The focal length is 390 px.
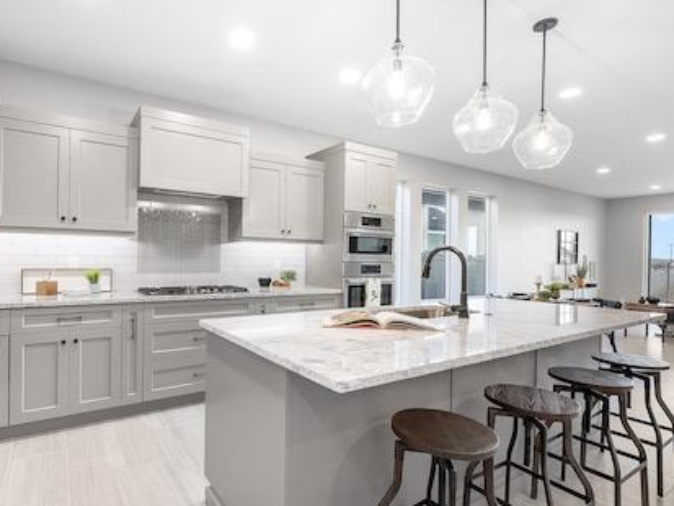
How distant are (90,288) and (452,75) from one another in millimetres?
3466

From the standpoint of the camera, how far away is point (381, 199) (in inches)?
177

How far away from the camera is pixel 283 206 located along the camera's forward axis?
13.0 feet

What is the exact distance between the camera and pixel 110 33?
8.03 feet

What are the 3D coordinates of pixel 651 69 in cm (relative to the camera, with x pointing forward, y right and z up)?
(359, 236, 142)

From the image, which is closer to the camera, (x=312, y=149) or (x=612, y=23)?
(x=612, y=23)

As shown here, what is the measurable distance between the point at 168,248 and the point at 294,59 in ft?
6.47

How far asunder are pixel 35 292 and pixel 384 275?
3.38 metres

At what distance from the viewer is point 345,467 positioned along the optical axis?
148cm

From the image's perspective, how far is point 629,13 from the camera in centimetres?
276

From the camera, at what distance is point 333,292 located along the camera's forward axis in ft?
13.1

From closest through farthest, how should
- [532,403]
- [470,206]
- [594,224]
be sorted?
[532,403] → [470,206] → [594,224]

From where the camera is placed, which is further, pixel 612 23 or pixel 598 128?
pixel 598 128

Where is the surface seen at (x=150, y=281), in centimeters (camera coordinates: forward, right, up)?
(335, -176, -27)

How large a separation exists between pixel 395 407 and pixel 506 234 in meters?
6.55

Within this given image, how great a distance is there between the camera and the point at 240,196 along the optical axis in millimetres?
3528

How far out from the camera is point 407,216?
5874 millimetres

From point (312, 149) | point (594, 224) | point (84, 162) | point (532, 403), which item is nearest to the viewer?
point (532, 403)

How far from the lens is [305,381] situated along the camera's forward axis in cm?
135

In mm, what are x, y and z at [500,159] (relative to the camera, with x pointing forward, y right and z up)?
(6367, 2289, 1378)

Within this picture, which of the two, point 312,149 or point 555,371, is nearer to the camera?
point 555,371

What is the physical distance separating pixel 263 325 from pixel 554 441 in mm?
2059

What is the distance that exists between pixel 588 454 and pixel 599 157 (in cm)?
490
